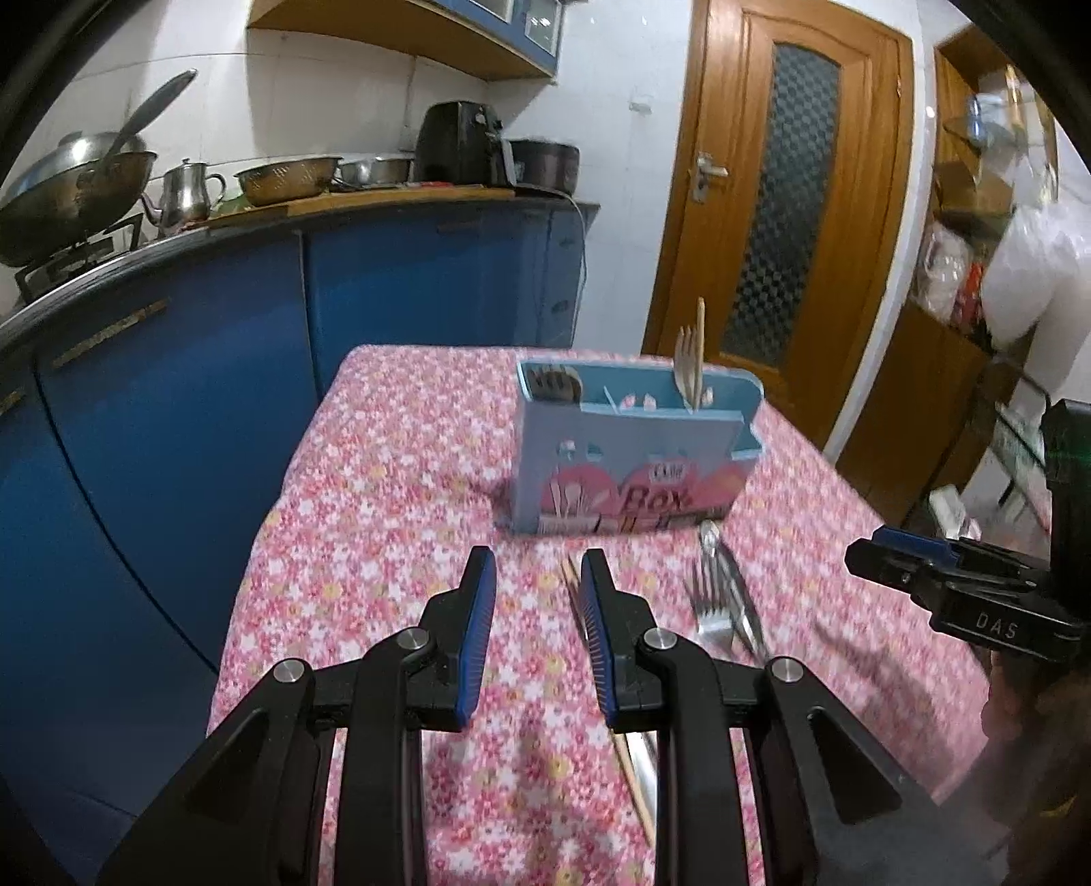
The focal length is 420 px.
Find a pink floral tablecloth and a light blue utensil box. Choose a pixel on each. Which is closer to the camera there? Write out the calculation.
Pink floral tablecloth: pixel (395, 478), depth ≈ 32.3 cm
Light blue utensil box: pixel (631, 457), depth ≈ 26.5 cm
Compare the depths: 26.5 < 32.3
Closer to the camera: light blue utensil box
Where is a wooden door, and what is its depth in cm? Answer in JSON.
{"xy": [784, 205], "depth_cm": 108.5}
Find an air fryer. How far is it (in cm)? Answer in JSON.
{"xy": [463, 144], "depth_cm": 88.8}
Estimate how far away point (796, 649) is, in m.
0.22
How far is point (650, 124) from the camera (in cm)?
112.6
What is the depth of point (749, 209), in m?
1.14
